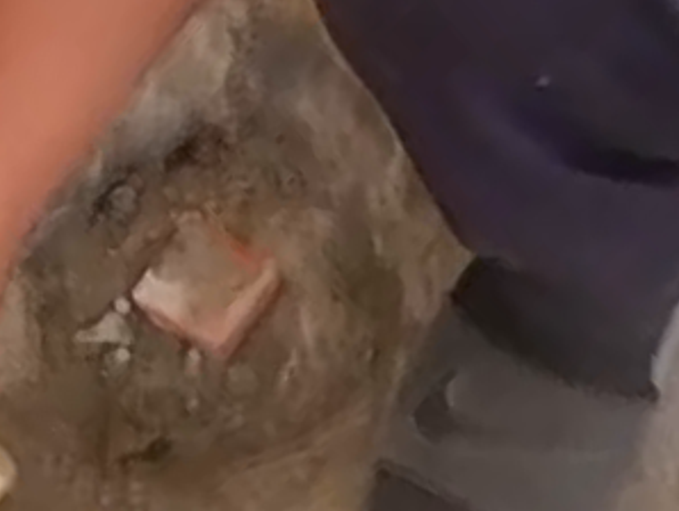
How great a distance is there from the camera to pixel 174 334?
2.398 ft

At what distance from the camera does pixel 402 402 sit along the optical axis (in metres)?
0.613

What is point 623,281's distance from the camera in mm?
613

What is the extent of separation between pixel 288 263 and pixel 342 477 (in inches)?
6.10

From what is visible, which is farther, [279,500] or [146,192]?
[146,192]

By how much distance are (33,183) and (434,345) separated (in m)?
0.202

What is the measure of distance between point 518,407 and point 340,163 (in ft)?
0.714

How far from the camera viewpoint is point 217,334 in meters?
0.726

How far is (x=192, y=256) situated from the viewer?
742mm

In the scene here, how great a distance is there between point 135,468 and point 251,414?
7.5 centimetres

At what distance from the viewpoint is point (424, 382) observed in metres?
0.613

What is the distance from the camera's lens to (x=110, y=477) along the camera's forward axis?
65.6cm

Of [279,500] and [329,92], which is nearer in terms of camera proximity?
[279,500]

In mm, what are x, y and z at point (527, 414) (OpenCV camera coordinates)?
(77, 65, 598)

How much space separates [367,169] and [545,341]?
0.610 ft

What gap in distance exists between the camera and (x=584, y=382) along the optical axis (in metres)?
0.602

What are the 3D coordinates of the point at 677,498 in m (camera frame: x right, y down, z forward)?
(0.150, 0.108, 0.645)

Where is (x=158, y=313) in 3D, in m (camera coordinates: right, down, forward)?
(-0.093, 0.030, 0.730)

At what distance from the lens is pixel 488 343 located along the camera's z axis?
613 mm

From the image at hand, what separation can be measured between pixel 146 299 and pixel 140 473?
102mm
